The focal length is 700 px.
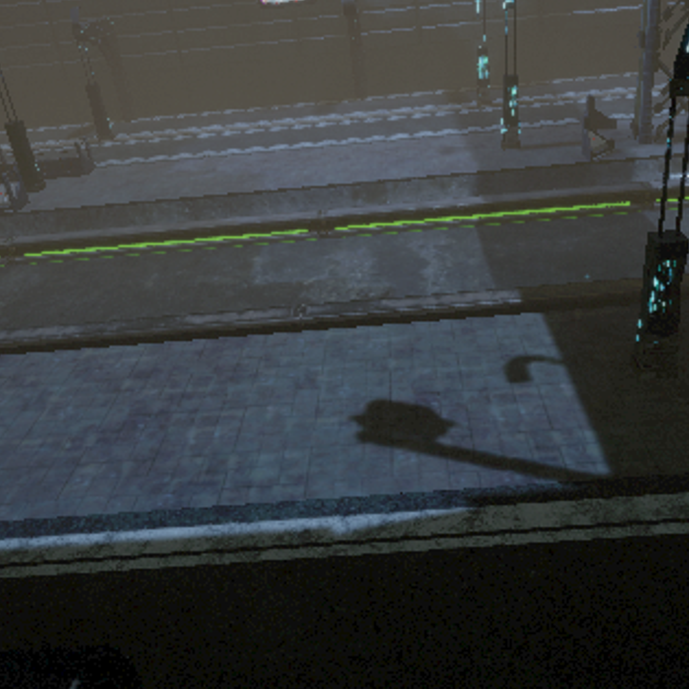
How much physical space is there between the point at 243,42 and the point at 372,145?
12.4 m

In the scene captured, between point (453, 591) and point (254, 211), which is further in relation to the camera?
point (254, 211)

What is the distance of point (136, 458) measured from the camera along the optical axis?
1141 cm

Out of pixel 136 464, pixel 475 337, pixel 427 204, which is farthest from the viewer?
pixel 427 204

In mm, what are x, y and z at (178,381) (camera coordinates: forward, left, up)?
(13297, 3067, -654)

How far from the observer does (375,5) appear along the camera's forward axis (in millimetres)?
33306

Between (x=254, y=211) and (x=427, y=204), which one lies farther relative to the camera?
(x=254, y=211)

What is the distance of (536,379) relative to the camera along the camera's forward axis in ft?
39.1

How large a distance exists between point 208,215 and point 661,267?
1619 centimetres

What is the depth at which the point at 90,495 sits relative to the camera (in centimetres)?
1076

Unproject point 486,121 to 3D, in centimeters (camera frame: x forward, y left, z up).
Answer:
(2841, -595, 933)

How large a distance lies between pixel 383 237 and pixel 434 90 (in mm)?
17323

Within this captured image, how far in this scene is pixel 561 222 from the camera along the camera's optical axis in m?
20.9

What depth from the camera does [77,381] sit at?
1374 cm

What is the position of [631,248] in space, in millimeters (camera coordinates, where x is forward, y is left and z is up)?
(18659, -7877, 2676)

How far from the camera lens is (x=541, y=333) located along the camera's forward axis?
43.4ft

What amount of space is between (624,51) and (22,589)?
116ft

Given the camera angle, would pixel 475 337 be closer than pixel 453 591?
No

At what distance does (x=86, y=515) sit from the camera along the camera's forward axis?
1039cm

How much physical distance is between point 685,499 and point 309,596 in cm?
505

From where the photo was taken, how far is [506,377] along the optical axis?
12094 mm

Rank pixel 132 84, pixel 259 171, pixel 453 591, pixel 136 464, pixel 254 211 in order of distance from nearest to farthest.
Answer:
pixel 453 591 → pixel 136 464 → pixel 254 211 → pixel 259 171 → pixel 132 84

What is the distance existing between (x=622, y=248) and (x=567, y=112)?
472 inches
